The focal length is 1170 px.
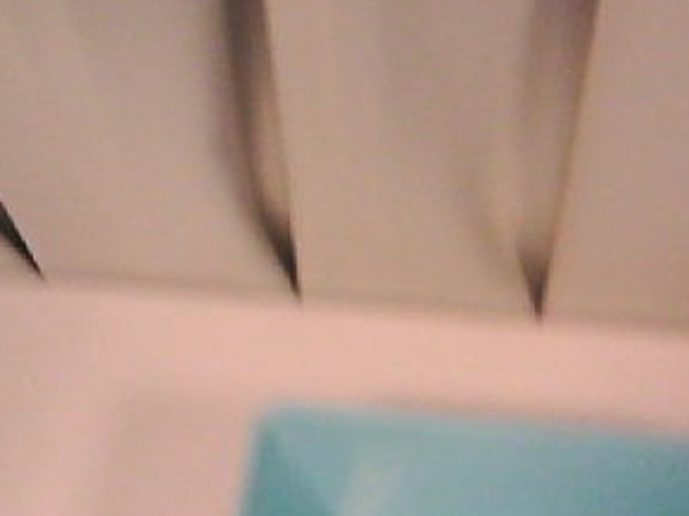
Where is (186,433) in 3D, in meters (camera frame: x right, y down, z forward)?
(-0.071, 0.079, 0.528)

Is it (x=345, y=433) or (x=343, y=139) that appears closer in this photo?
(x=345, y=433)

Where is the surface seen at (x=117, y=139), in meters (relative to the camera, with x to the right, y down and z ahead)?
(-0.089, -0.046, 0.475)

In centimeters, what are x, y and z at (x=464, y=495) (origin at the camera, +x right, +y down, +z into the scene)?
(4.5, 8.8, 42.9)

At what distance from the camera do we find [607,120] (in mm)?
424

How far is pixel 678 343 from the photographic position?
0.540 meters

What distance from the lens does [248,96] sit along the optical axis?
0.471 meters

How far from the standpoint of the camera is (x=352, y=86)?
16.70 inches

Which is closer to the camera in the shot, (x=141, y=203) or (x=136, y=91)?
(x=136, y=91)

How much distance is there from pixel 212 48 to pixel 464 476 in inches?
7.12

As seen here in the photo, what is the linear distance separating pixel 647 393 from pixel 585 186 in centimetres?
11.9

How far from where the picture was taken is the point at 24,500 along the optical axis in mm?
513

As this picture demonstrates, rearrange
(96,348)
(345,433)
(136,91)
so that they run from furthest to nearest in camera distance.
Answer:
1. (96,348)
2. (136,91)
3. (345,433)

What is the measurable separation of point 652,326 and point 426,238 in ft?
0.390

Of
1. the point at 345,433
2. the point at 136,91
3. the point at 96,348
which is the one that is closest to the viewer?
the point at 345,433

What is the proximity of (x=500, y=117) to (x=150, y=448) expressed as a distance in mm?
214

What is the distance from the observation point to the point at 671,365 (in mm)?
534

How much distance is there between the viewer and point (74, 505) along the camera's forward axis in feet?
1.673

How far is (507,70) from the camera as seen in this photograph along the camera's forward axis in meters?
0.433

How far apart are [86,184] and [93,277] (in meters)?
0.087

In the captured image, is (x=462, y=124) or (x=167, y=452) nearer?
(x=462, y=124)

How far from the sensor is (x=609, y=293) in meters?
0.521

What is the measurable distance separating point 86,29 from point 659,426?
0.955 feet
